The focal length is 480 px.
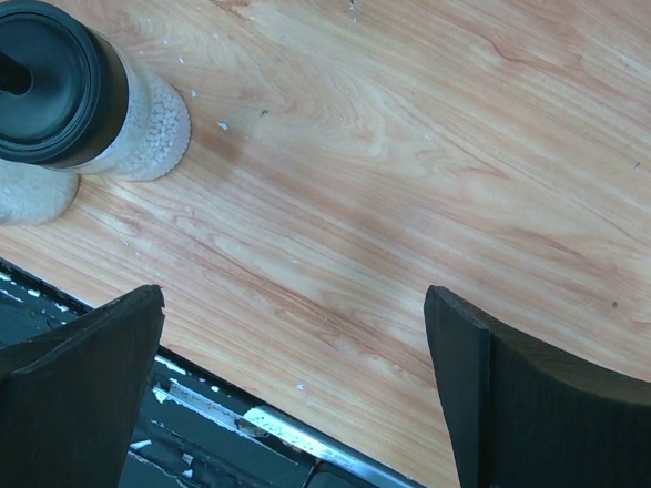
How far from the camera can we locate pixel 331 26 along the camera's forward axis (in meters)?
0.276

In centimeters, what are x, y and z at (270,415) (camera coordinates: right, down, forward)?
(-3.4, 10.6, 29.5)

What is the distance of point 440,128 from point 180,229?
0.166m

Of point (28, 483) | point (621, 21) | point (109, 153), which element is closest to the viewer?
point (28, 483)

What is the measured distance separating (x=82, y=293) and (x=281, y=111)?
166 mm

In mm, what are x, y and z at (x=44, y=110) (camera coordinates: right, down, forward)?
(-105, -50, 174)

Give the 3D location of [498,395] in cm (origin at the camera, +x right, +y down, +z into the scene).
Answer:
(3.3, 2.9, 9.3)

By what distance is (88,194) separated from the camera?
287 mm

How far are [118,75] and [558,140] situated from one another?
23.5 centimetres

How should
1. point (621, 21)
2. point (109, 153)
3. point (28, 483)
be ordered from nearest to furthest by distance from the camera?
point (28, 483), point (109, 153), point (621, 21)

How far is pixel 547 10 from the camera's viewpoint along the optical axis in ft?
0.891

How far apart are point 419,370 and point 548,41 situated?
0.673 feet

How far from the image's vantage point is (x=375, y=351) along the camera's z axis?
0.289m

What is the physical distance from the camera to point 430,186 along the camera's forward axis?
281 millimetres

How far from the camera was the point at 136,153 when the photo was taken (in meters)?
0.226

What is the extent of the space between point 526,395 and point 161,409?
26.6 centimetres

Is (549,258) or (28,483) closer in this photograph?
(28,483)

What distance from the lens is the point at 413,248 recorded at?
11.17 inches

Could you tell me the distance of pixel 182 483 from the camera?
0.296 m

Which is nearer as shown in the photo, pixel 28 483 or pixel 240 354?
pixel 28 483

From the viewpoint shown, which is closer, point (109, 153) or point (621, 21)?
point (109, 153)

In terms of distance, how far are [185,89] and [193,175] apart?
0.052 m

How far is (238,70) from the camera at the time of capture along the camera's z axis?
27.9cm
